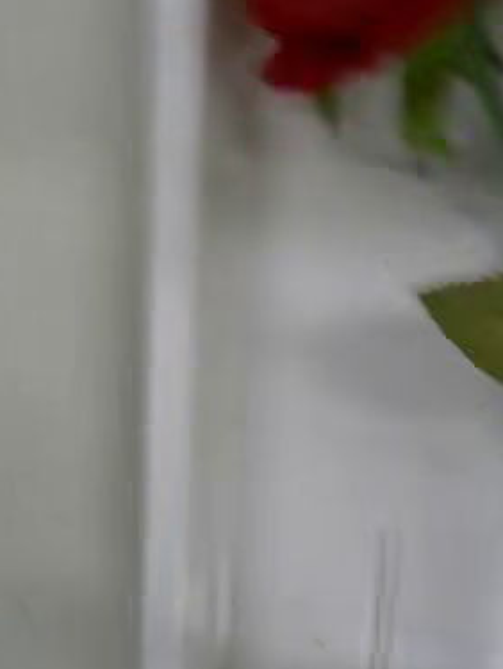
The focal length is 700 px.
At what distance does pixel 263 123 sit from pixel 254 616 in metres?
0.16

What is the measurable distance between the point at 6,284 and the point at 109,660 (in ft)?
0.46

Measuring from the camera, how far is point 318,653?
0.23m

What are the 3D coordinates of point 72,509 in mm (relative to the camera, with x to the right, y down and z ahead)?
(-63, 61, 240)

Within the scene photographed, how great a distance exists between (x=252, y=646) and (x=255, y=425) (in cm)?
7.8

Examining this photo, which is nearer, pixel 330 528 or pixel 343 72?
pixel 343 72

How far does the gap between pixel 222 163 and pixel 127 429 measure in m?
0.09

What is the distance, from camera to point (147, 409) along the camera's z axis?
20.3 cm

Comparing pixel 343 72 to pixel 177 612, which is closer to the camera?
pixel 343 72

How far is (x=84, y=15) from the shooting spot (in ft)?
0.71

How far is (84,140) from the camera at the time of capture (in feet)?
0.73

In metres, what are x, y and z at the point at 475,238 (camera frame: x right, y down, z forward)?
(0.064, -0.027, 0.207)

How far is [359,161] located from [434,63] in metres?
0.03

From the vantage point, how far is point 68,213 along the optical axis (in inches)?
8.89

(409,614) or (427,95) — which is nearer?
(427,95)

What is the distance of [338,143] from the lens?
0.685 feet

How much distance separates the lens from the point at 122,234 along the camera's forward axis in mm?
224

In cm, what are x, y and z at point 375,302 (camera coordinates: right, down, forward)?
(3.7, -0.9, 21.4)

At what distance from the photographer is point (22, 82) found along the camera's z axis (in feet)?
0.73

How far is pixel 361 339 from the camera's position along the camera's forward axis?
21.6 centimetres

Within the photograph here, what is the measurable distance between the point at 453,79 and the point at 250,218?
0.07 m
